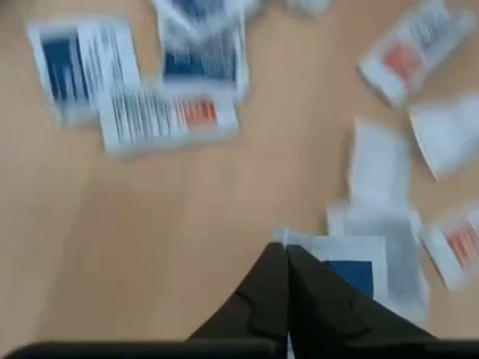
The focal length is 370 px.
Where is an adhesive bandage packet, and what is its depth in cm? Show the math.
Pixel: (430, 32)
Edges: (396, 26), (439, 66)
Span in pixels = √((439 − 396)² + (66 − 26)²) = 59 px
Physical span ≈ 3.0 cm
Distance = focal length × physical span / span in pixels = 370 × 3.0 / 59 = 18.8 cm
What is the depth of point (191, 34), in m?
0.180
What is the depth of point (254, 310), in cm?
6.7
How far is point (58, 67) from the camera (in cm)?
17.4
